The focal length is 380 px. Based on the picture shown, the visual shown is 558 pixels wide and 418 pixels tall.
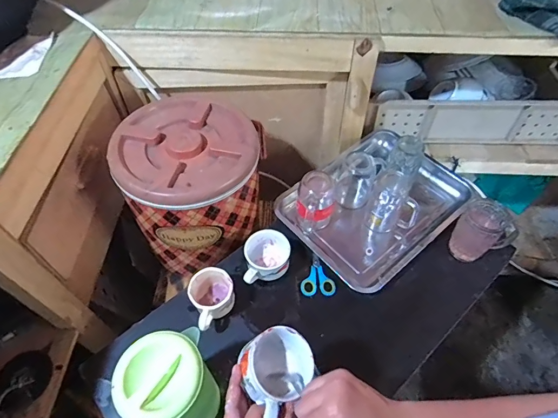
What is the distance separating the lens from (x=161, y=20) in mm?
773

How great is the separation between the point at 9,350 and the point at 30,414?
0.131 meters

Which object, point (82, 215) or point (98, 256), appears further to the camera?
point (98, 256)

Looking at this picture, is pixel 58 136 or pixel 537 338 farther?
pixel 537 338

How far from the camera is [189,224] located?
685 mm

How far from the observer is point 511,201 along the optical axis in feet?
4.855

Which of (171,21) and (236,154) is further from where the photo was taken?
(171,21)

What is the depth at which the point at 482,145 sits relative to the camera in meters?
0.996

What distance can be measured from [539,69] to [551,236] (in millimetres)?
654

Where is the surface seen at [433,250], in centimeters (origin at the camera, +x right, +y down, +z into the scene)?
(32.5, 8.7, 78.8)

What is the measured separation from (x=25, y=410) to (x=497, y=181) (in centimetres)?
157.0

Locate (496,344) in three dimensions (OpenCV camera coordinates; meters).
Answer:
(0.824, 0.513, 1.421)

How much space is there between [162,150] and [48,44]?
0.313 m

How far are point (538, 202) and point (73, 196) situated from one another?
1.588 metres

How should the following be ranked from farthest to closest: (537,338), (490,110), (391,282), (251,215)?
(537,338)
(490,110)
(251,215)
(391,282)

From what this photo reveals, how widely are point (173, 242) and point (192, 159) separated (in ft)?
0.558

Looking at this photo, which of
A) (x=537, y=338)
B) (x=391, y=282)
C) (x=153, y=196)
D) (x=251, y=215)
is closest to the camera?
(x=153, y=196)

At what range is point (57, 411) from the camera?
2.648 ft

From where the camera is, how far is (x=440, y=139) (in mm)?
1015

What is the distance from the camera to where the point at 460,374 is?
1.236 metres

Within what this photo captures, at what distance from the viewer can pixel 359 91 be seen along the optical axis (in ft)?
2.682

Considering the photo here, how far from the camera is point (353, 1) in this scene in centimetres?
83.3

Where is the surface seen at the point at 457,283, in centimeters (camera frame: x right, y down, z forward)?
(36.6, 15.2, 77.0)
